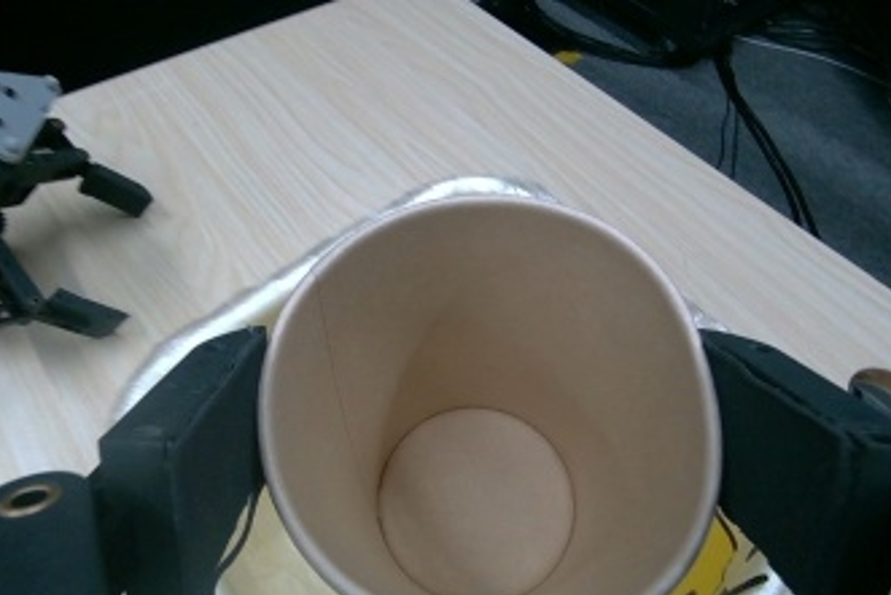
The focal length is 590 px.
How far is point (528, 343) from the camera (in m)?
0.130
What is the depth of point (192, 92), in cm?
46.7
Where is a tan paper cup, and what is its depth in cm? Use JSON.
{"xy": [488, 415], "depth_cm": 16.2}
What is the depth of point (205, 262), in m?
0.376
